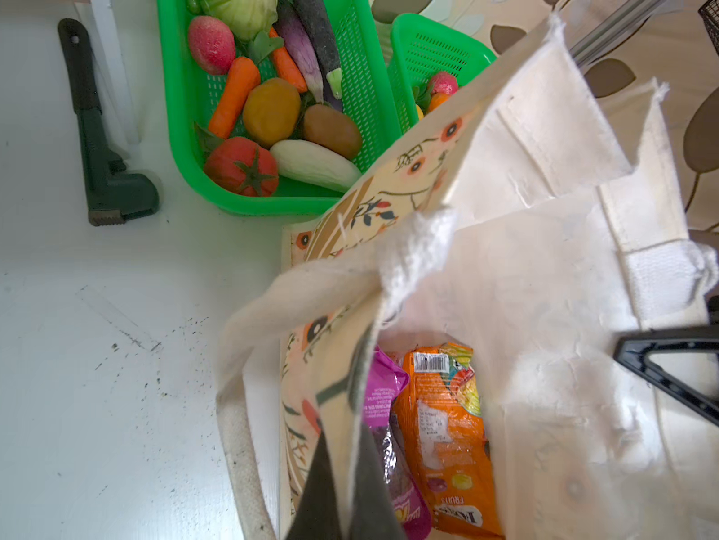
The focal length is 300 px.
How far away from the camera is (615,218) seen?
17.4 cm

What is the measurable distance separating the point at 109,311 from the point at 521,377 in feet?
1.24

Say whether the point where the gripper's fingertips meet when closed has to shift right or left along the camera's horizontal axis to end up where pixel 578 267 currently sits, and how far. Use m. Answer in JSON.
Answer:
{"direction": "right", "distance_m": 0.146}

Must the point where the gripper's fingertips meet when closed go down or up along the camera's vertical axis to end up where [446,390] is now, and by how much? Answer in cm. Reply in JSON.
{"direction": "down", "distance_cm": 5.4}

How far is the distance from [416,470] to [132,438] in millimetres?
264

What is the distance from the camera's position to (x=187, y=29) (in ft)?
1.13

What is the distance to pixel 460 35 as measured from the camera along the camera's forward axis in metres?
0.52

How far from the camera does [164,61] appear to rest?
0.27 meters

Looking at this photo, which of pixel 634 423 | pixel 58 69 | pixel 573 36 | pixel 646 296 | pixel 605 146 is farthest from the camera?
pixel 573 36

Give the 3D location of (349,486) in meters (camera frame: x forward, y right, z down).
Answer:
(0.062, -0.002, 0.042)

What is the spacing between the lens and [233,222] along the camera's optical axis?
0.36m

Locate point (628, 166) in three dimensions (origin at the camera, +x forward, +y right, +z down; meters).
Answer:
(0.139, 0.119, -0.043)

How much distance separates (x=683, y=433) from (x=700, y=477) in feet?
0.08

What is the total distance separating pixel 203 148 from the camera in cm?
33.3

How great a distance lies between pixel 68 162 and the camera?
0.29 metres

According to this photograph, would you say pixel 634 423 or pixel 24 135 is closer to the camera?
pixel 634 423

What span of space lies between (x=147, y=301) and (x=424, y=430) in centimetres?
29.8

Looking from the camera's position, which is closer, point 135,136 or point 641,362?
point 641,362

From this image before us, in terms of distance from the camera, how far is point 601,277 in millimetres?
195

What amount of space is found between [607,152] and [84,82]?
17.87 inches

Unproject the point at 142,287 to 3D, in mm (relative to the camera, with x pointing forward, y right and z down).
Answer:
(297, -223, 17)

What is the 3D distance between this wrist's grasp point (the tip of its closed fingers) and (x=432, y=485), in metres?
0.24

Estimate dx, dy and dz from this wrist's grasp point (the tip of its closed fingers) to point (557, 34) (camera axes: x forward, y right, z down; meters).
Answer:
(0.008, 0.070, -0.124)

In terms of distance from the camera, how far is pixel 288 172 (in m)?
0.38

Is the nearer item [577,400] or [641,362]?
[641,362]

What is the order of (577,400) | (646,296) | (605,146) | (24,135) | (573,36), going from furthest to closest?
1. (573,36)
2. (24,135)
3. (577,400)
4. (646,296)
5. (605,146)

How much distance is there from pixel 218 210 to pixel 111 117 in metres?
0.14
